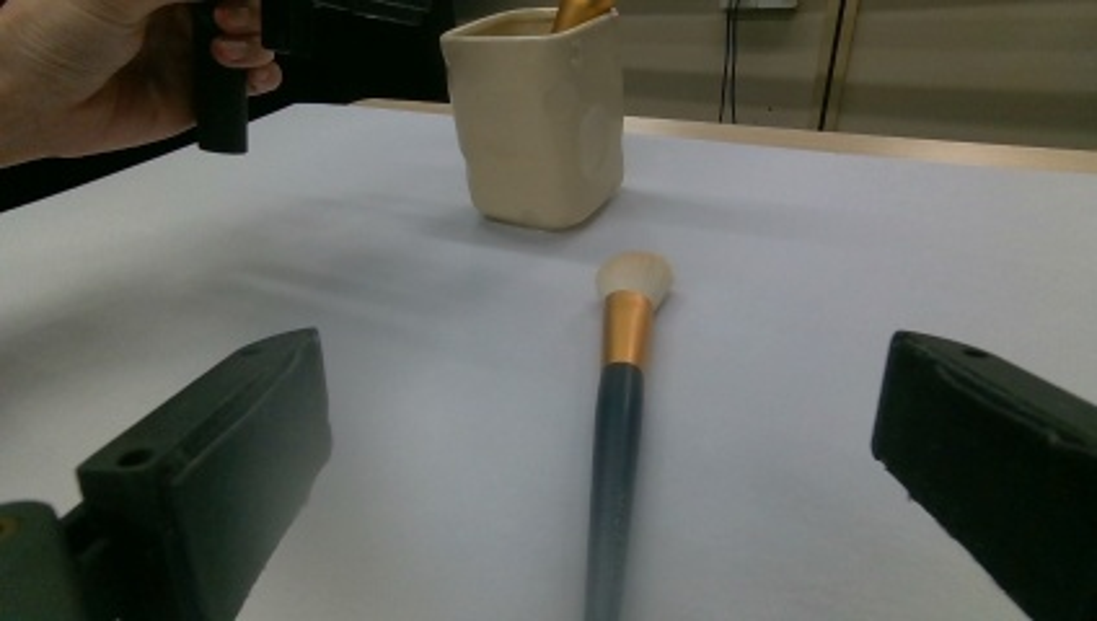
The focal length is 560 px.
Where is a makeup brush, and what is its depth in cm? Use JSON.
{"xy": [635, 275], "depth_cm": 25.6}
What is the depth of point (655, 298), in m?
0.252
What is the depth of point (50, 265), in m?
0.376
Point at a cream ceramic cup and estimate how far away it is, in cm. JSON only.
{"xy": [534, 78], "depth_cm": 27.9}
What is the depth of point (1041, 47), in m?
1.120
